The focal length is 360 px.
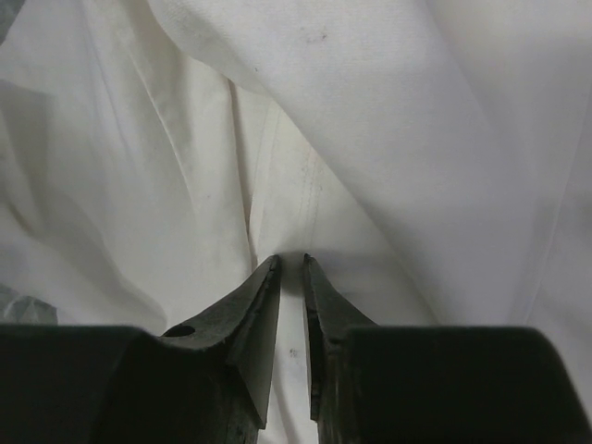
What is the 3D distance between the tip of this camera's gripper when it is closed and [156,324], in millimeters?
79

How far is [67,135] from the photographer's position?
0.17 meters

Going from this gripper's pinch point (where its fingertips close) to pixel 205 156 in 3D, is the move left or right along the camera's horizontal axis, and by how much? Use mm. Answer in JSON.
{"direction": "left", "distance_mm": 34}

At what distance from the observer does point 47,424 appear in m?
0.03

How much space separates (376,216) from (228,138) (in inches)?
2.64

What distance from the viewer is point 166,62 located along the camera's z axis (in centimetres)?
13.6

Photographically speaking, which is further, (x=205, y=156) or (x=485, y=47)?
(x=205, y=156)

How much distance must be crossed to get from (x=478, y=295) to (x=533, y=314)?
25 millimetres

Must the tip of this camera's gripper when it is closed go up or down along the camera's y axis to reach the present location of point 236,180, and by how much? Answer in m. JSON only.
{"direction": "up", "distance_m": 0.034}

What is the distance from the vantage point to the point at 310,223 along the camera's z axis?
0.471ft

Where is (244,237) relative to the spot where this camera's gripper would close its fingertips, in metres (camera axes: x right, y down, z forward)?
(-0.019, -0.011, 0.001)

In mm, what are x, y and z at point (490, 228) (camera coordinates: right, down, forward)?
(59, 2, 113)

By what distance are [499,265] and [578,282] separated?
0.03 m

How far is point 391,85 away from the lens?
0.305 ft

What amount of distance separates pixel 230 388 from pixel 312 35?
80 mm

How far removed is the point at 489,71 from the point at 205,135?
0.10m

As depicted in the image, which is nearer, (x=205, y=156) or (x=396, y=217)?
(x=396, y=217)

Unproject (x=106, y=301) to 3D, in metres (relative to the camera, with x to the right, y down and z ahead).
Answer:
(-0.099, 0.041, 0.182)

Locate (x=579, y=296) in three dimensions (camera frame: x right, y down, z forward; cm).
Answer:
(9.3, 2.6, 12.1)

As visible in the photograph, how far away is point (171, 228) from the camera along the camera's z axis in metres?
0.15

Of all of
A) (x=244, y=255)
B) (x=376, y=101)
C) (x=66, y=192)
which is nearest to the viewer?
(x=376, y=101)

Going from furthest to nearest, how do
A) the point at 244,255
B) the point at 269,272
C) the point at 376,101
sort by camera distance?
the point at 244,255, the point at 269,272, the point at 376,101

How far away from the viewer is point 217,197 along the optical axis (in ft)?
0.48

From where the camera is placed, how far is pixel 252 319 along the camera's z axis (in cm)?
8.6

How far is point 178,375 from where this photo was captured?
0.152ft

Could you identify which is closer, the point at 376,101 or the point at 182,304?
the point at 376,101
